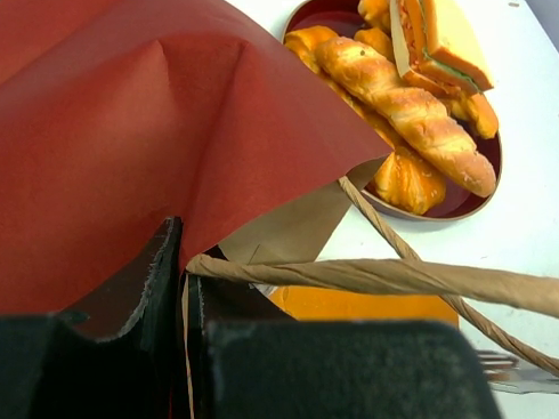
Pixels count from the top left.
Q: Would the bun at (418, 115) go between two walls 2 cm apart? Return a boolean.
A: false
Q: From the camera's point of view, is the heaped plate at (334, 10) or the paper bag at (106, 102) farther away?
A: the heaped plate
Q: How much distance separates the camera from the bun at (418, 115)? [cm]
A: 42.3 cm
